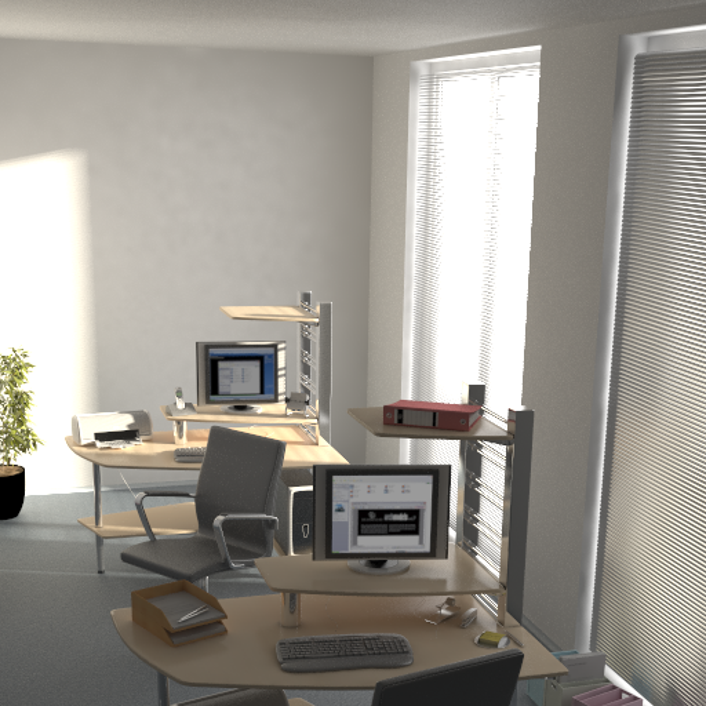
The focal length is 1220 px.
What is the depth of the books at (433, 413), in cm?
456.4
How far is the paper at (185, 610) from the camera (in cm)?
449.1
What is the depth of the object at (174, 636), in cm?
450.3
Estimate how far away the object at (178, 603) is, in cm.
448.7
